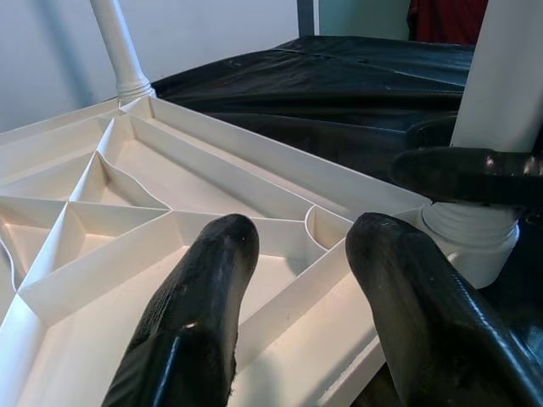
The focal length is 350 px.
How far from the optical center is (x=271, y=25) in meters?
0.815

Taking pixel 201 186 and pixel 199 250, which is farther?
pixel 201 186

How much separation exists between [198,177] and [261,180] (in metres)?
0.095

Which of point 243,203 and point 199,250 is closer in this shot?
point 199,250

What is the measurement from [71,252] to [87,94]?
16.21 inches

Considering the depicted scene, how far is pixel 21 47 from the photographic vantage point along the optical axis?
0.483 metres

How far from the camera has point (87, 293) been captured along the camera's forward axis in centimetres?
20.7

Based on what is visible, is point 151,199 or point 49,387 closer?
point 49,387

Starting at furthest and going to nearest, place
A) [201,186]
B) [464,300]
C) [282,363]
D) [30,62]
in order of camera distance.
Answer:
1. [30,62]
2. [201,186]
3. [282,363]
4. [464,300]

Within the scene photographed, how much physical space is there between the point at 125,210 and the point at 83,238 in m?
0.047

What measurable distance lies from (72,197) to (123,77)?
0.965ft

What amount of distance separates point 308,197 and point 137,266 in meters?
0.130

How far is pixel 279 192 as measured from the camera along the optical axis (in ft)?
0.792

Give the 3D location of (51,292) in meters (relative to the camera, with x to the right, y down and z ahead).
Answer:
(-0.126, 0.049, 0.191)

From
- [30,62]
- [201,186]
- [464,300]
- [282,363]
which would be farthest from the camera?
[30,62]

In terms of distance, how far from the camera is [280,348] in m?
0.165

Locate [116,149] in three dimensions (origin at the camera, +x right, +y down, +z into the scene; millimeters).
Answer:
(-175, -61, 375)

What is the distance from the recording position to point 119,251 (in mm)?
209

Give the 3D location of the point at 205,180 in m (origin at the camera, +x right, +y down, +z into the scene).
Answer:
(-0.064, -0.023, 0.317)

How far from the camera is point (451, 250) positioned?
0.179 metres

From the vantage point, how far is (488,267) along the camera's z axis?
182 mm

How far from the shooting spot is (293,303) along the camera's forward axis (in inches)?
6.66
